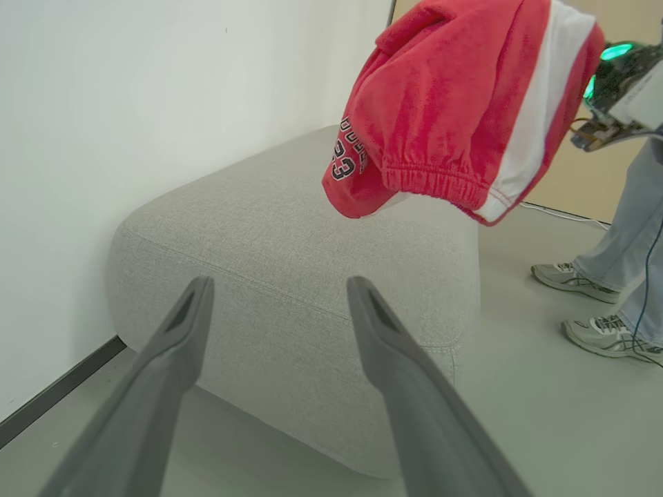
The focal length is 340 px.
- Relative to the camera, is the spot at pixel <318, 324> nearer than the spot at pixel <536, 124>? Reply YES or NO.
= NO
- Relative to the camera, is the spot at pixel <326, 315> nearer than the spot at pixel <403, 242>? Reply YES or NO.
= YES
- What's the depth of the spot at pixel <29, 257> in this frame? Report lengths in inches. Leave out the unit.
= 16.1
